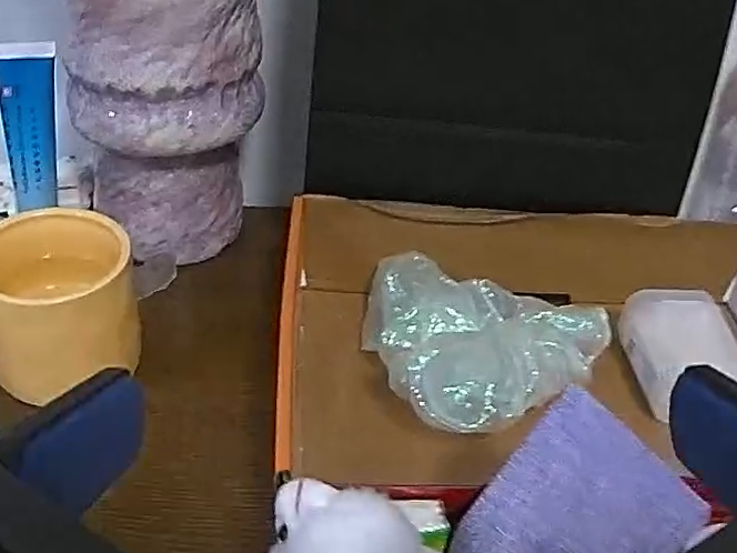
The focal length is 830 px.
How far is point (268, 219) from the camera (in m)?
0.632
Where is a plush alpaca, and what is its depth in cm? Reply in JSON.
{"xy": [347, 546], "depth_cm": 24.5}
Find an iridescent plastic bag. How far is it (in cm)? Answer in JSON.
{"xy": [476, 351], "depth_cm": 45.1}
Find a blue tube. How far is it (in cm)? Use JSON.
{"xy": [20, 66], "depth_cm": 50.3}
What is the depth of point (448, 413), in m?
0.422
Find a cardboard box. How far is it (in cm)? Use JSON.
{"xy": [347, 426], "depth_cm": 44.5}
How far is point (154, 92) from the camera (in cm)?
48.1
